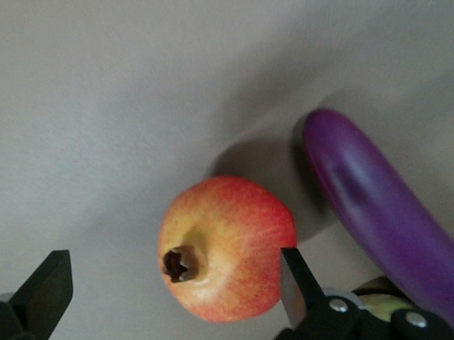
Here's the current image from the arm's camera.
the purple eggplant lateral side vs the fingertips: Right
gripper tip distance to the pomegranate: 24 millimeters
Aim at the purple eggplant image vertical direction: Up
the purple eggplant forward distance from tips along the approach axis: 9 millimeters
